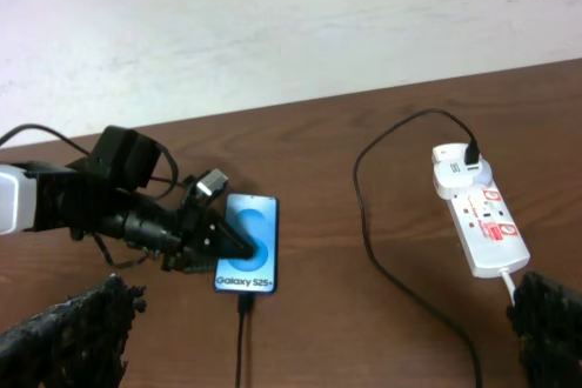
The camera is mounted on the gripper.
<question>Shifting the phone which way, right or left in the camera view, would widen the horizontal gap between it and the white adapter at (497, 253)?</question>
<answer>Left</answer>
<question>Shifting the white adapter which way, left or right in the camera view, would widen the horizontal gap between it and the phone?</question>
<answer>Right</answer>
